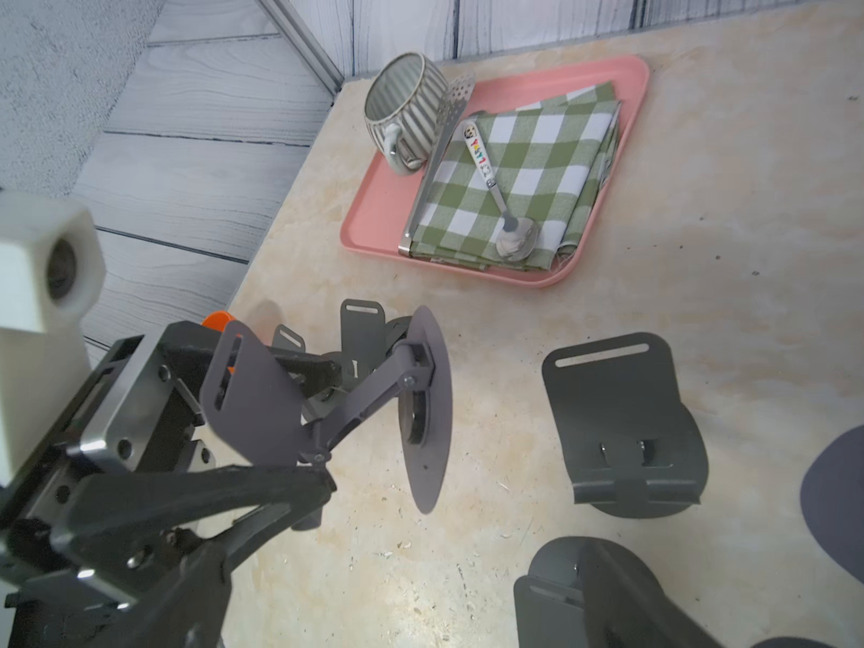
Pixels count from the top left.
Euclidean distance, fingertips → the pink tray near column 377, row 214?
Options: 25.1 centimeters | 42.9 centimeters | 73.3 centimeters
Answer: 42.9 centimeters
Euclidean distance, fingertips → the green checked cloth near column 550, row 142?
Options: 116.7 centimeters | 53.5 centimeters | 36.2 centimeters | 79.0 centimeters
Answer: 36.2 centimeters
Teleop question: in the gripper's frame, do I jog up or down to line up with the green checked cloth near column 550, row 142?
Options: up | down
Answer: up
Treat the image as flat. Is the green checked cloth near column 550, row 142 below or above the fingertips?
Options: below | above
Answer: above
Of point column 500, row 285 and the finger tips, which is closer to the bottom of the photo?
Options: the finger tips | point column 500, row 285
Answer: the finger tips
